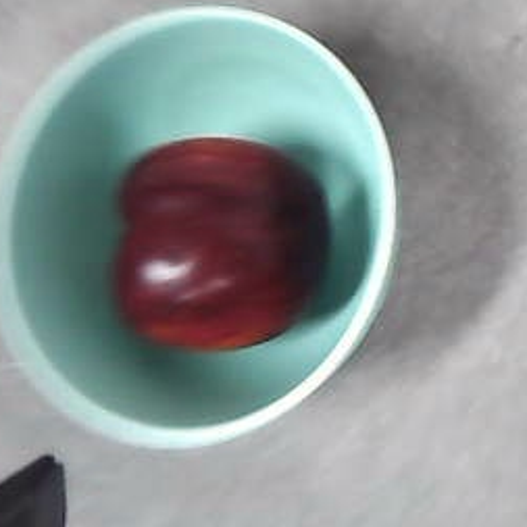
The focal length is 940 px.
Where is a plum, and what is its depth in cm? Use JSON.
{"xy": [217, 240], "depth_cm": 25.7}
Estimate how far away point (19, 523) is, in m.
0.105
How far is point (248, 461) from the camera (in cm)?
29.8
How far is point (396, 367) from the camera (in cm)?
28.8
